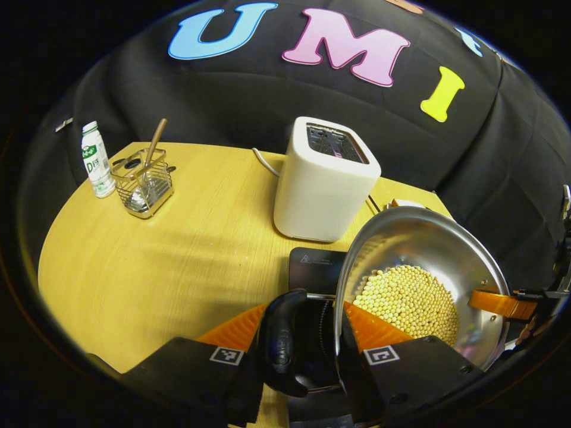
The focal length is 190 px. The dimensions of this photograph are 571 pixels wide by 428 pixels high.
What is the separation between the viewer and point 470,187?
1.865 feet

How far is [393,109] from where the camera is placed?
0.476 meters

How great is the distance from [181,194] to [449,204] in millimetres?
1069

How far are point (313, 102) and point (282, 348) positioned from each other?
2.090 ft

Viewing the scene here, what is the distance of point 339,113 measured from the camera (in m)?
0.522

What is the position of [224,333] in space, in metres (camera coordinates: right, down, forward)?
(-0.036, 0.073, 0.081)

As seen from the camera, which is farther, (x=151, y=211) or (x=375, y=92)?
(x=375, y=92)

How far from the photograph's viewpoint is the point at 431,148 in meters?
0.567

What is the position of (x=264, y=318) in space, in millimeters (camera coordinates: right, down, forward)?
(-14, 70, 99)

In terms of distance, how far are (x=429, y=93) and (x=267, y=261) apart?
2.538 ft

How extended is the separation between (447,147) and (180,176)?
960 millimetres

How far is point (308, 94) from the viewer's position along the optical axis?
0.479 meters

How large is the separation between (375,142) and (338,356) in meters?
0.703

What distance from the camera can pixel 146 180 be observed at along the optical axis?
25.5cm

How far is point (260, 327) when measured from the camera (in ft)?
0.301

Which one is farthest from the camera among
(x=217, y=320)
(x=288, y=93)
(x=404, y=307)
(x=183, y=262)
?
(x=288, y=93)

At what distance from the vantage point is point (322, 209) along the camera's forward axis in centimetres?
25.7

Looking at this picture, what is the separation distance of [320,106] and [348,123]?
0.112 meters

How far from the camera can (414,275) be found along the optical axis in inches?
7.58

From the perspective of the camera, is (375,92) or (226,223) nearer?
(226,223)

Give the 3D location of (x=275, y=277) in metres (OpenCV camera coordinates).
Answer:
(-0.017, 0.104, 0.263)

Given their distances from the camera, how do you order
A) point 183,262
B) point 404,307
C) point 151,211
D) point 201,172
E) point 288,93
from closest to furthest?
point 404,307 → point 183,262 → point 151,211 → point 201,172 → point 288,93

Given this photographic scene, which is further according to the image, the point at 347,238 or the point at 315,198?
the point at 347,238
